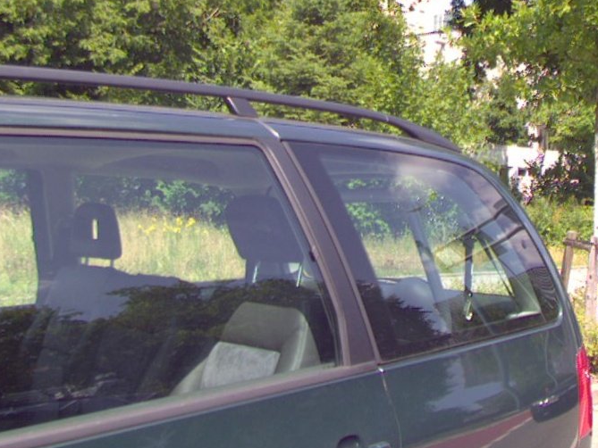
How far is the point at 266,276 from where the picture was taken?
12.5 ft

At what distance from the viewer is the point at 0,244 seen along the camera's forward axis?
1.68 meters

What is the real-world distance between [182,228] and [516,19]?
7334 mm

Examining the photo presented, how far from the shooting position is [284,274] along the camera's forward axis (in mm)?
3770

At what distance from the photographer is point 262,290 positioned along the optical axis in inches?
139

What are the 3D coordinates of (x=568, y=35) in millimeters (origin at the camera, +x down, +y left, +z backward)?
(-1776, -2618, -8626)

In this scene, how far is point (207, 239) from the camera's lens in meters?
1.94

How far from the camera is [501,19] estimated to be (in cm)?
855

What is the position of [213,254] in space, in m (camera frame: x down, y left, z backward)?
(0.07, 0.21, -2.11)

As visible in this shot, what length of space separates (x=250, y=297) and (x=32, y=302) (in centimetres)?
87

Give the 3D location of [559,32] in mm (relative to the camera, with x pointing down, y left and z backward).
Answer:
(-1788, -2511, -8573)

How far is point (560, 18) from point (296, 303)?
5809mm

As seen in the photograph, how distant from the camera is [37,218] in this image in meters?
1.69

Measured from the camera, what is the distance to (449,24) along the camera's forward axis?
9.09m

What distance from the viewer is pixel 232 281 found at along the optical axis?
366 cm
